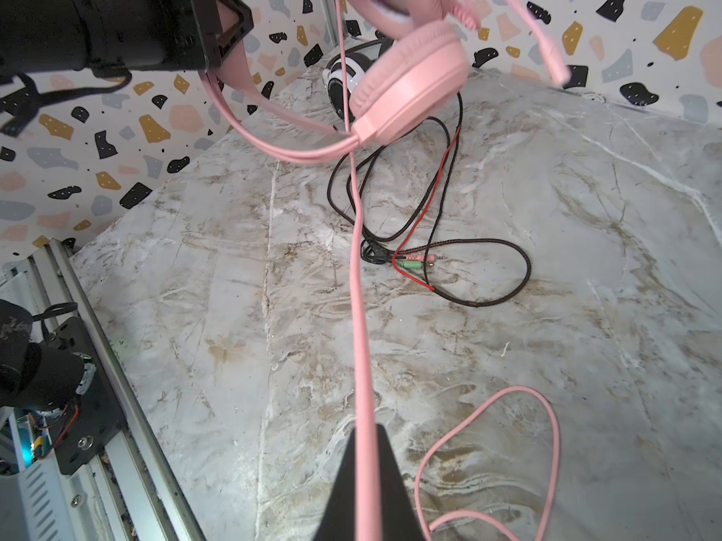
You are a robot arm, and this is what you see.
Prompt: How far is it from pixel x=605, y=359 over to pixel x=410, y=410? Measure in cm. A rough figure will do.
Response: 19 cm.

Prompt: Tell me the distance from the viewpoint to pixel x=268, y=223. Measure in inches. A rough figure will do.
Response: 18 in.

